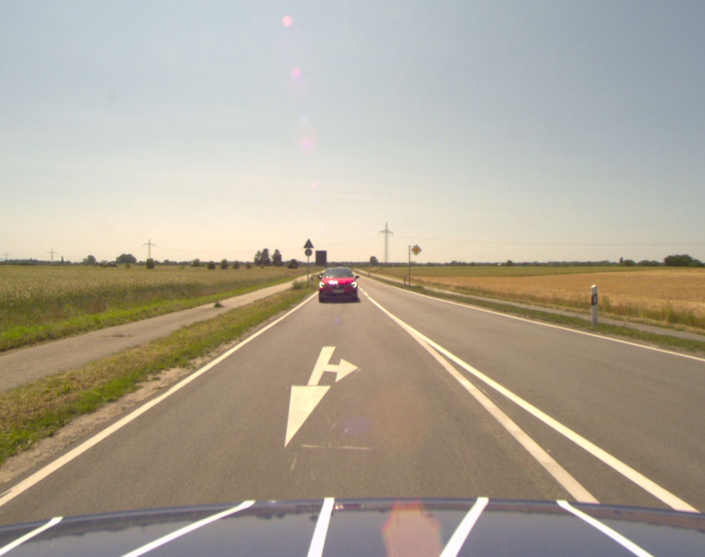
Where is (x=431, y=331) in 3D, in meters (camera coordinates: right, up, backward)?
(1.93, -1.32, -11.46)

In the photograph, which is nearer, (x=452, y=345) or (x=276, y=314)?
(x=452, y=345)

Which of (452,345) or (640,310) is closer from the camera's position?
(452,345)

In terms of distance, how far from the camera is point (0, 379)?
293 inches

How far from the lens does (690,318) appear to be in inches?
670

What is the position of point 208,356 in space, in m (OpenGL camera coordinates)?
(-2.92, -1.56, -9.00)

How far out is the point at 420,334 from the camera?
1106cm

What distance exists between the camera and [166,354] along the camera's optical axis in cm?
893

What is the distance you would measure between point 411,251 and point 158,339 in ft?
79.7

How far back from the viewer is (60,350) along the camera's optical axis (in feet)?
33.6

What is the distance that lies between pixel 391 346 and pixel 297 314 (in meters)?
7.33

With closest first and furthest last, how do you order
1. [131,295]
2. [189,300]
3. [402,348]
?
[402,348], [131,295], [189,300]

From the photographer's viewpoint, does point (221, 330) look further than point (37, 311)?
No

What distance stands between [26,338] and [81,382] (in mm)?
4966

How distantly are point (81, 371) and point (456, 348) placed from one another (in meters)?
7.08

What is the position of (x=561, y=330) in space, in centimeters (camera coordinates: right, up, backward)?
(506, -127, -1137)

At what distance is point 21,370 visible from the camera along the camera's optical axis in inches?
322

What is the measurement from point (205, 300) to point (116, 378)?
691 inches

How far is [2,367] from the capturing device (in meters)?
8.44

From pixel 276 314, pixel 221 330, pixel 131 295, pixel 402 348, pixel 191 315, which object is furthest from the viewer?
pixel 131 295

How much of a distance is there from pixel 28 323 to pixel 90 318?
10.5ft

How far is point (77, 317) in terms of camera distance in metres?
14.4

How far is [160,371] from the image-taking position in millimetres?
7451
